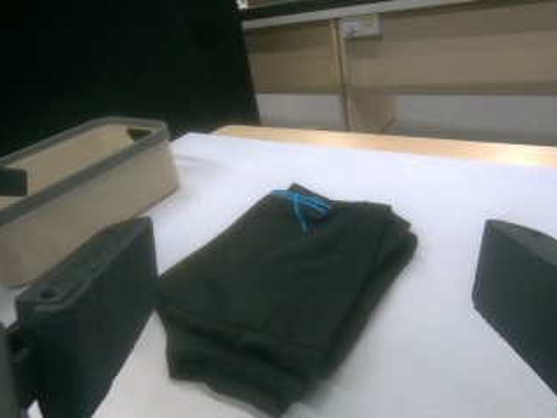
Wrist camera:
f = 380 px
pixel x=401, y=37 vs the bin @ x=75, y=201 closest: the bin @ x=75, y=201
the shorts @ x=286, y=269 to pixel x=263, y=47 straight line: 183.8 cm
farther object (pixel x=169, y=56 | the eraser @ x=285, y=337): not in this picture
